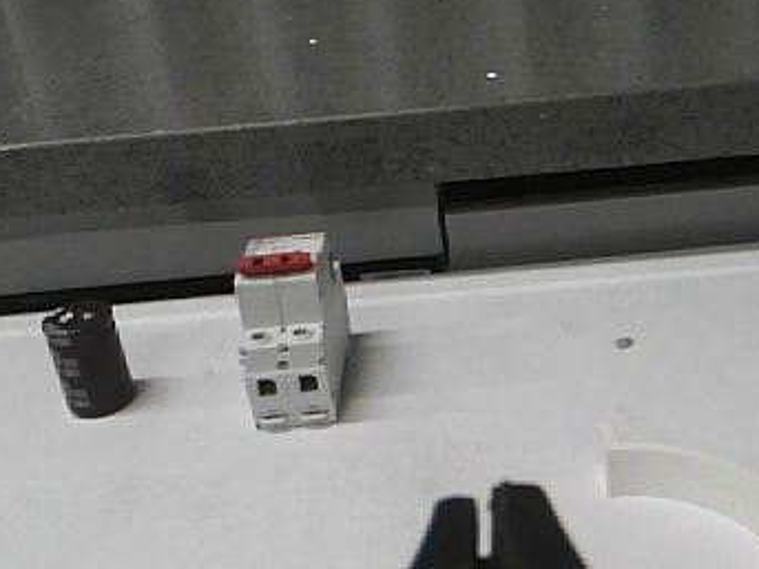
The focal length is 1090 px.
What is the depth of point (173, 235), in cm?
57.7
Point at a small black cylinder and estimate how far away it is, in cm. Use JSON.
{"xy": [80, 335], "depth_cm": 47.6}
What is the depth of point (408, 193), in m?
0.567
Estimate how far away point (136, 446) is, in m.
0.470
